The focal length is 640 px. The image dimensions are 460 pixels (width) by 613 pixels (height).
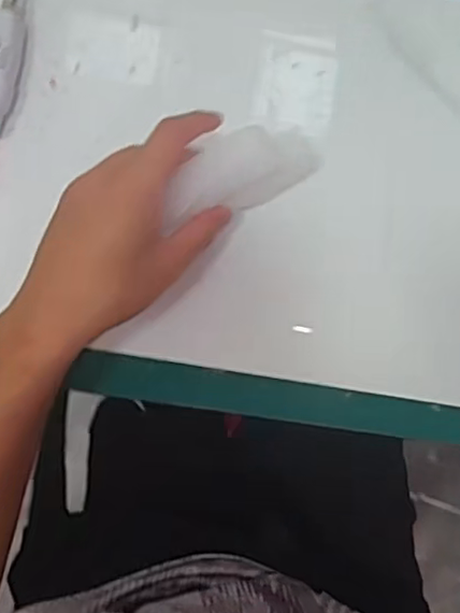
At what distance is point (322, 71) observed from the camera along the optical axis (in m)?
0.440

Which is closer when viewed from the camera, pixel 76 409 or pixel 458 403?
pixel 458 403

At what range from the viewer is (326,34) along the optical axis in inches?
17.53

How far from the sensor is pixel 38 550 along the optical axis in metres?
0.514

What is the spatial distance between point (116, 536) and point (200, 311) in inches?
8.64

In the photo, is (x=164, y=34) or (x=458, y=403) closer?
(x=458, y=403)

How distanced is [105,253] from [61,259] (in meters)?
0.028

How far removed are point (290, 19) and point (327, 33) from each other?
0.028 m

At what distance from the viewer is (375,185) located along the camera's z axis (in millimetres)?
431

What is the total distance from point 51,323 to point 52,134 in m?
0.152

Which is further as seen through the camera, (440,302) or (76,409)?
(76,409)

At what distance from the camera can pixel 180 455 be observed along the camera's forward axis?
1.828 feet

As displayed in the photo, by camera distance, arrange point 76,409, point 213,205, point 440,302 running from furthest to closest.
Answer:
1. point 76,409
2. point 440,302
3. point 213,205

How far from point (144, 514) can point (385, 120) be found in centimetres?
36.4

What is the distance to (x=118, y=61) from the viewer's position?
440mm

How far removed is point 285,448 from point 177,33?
1.154ft

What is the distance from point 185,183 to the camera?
0.367 m

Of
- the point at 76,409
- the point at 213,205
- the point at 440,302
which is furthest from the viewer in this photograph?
the point at 76,409

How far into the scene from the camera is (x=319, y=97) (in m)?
0.435

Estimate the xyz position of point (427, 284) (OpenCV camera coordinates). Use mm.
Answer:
(135, -15, 425)

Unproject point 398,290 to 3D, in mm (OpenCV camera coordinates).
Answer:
(114, -11, 422)

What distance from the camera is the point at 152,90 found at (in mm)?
438

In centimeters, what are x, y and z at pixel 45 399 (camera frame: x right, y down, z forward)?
(-9.6, 4.9, 35.5)
